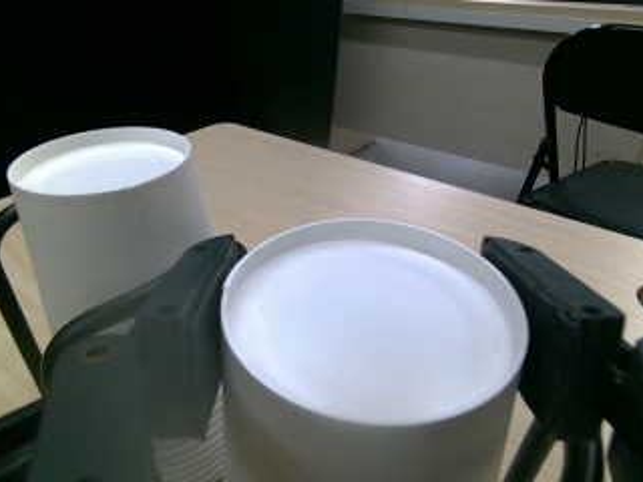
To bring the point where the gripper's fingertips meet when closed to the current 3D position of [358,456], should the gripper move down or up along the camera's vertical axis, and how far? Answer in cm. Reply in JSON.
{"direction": "down", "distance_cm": 2.6}

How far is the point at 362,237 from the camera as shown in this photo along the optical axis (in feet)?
0.376

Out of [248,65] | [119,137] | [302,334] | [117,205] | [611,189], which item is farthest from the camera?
[248,65]

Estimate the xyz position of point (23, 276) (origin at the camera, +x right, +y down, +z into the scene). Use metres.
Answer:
(-0.226, 0.027, 0.327)

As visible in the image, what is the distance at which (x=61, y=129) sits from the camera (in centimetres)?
92.0

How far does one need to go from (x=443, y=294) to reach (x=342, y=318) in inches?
0.86

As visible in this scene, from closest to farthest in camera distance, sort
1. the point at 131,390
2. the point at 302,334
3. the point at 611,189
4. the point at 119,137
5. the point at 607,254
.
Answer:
the point at 131,390 → the point at 302,334 → the point at 119,137 → the point at 607,254 → the point at 611,189

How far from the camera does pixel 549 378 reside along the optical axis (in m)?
0.078

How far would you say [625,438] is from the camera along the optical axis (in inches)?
2.62

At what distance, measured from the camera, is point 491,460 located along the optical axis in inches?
2.93

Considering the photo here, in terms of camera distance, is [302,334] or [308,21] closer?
[302,334]

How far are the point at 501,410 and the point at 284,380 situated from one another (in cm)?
3.6

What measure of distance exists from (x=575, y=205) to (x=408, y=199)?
0.640m

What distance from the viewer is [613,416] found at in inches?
2.75

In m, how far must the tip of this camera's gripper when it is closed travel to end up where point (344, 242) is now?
0.007

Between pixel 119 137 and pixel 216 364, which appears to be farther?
pixel 119 137

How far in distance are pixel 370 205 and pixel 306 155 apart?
0.140 m

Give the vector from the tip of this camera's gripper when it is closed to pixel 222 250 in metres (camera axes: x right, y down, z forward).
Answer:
(-0.031, -0.004, -0.013)

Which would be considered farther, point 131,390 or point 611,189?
point 611,189

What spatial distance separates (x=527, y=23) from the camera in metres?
1.270

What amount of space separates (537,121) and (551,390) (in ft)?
4.956

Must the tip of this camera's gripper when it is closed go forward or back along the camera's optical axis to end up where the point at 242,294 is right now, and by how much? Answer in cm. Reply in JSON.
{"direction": "back", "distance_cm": 2.5}

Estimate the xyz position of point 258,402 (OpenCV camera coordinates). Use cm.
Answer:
(-1.0, 2.6, 7.0)

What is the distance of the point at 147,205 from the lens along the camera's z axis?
125 millimetres

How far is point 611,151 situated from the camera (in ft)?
4.243

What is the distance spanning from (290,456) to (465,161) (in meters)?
1.733

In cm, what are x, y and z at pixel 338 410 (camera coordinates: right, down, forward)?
(0.3, 2.6, 6.8)
